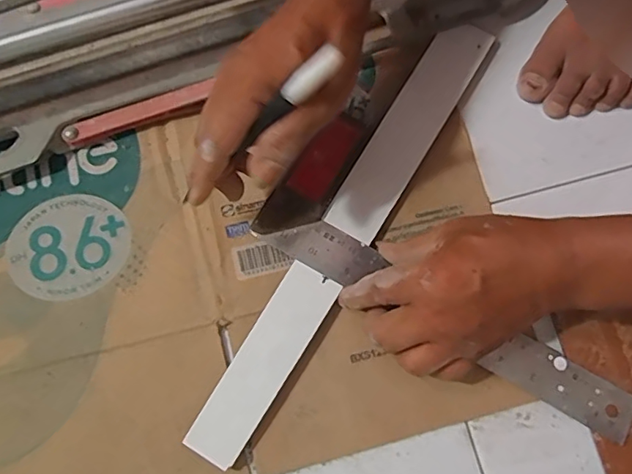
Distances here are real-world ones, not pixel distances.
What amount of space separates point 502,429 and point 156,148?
337mm

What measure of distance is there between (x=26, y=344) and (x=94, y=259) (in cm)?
7.5

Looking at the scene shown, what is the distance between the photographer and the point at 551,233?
1.015ft

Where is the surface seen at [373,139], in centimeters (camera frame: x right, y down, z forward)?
(4.6, -7.7, 41.1)

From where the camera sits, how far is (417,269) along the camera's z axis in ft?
1.048

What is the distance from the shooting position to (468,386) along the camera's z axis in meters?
0.369

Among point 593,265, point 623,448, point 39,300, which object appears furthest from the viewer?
point 39,300

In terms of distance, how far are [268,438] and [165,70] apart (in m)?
0.289

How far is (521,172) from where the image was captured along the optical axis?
41.7 centimetres

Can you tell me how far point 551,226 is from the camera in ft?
1.026

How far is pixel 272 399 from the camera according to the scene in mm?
359

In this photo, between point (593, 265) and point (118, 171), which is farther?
point (118, 171)

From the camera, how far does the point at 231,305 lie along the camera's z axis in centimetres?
38.5

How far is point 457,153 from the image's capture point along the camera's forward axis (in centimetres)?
41.8

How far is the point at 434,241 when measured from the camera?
34.8 centimetres

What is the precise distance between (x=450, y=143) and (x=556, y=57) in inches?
4.45

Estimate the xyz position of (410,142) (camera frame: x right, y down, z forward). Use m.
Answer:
(0.075, -0.075, 0.411)

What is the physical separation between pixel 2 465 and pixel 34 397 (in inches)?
1.87

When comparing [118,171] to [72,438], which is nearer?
[72,438]

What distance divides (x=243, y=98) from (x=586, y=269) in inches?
8.64

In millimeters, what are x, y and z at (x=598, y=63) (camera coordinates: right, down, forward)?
(224, -137, 408)

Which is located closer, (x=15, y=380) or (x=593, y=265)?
(x=593, y=265)

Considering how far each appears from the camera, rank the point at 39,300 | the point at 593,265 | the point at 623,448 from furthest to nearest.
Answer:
the point at 39,300
the point at 623,448
the point at 593,265
